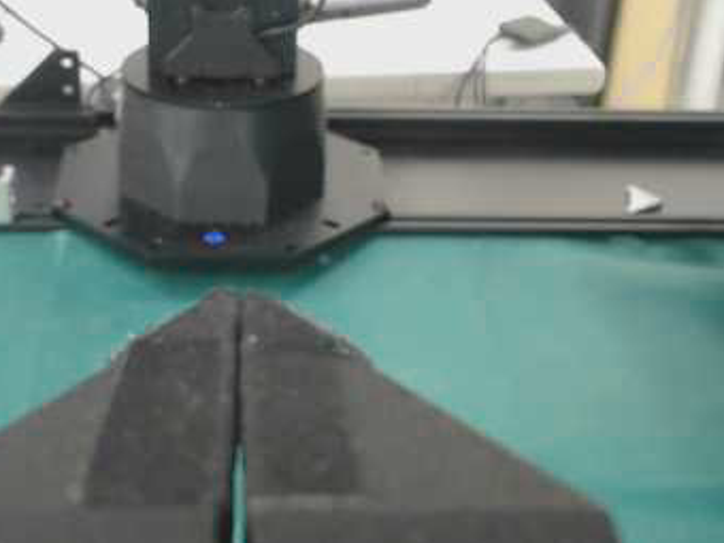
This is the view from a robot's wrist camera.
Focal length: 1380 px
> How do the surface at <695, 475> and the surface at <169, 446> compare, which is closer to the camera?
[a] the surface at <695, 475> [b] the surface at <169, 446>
b
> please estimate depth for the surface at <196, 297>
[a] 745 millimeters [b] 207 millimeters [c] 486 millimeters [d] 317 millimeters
a
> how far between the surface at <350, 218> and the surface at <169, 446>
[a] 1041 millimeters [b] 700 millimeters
b
